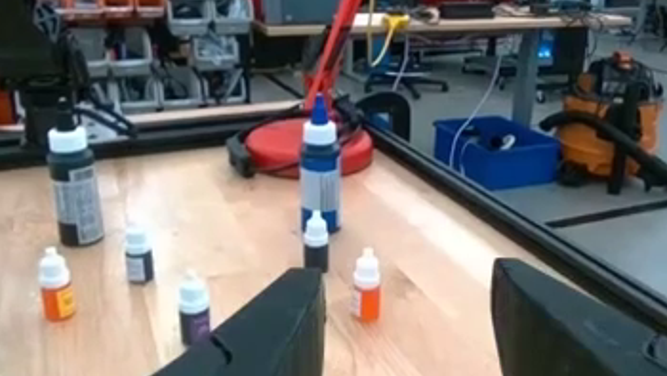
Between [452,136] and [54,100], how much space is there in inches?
98.30

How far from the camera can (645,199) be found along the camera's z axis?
2877 millimetres

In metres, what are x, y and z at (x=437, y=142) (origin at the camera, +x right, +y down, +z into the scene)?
(0.516, -0.227, 3.046)

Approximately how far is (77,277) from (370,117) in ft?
1.424

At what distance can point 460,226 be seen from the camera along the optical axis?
0.553m

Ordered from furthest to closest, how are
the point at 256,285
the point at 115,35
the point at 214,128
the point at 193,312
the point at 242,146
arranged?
the point at 115,35
the point at 214,128
the point at 242,146
the point at 256,285
the point at 193,312

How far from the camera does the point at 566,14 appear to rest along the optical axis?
2861 millimetres

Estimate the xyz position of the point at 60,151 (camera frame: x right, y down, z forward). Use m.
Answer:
(-0.216, -0.029, 0.491)

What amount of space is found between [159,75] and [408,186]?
1937 millimetres

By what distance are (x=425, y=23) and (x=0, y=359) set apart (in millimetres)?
2336

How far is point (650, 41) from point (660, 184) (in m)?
3.067

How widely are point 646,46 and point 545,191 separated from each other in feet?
10.312

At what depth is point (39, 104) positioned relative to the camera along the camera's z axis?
0.662 meters

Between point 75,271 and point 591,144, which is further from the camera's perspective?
point 591,144

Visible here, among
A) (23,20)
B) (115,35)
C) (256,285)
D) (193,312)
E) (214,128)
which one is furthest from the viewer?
(115,35)

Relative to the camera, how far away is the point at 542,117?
3.397 metres

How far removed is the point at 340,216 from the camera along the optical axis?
1.870 ft

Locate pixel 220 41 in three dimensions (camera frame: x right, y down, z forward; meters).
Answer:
(-0.423, -0.550, 2.313)

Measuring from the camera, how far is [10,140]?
71.2 cm

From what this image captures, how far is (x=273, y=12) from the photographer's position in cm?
233.3

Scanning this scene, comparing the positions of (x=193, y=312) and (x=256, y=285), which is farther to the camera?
(x=256, y=285)

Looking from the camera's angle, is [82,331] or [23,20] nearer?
[82,331]

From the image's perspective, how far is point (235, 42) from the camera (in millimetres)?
2349
